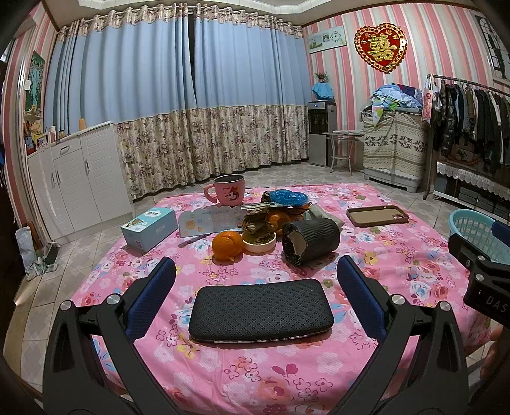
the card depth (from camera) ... 15.4 in
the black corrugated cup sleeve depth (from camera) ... 9.9 in
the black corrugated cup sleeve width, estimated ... 2.3 in
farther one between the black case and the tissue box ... the tissue box
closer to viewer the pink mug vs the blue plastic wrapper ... the blue plastic wrapper
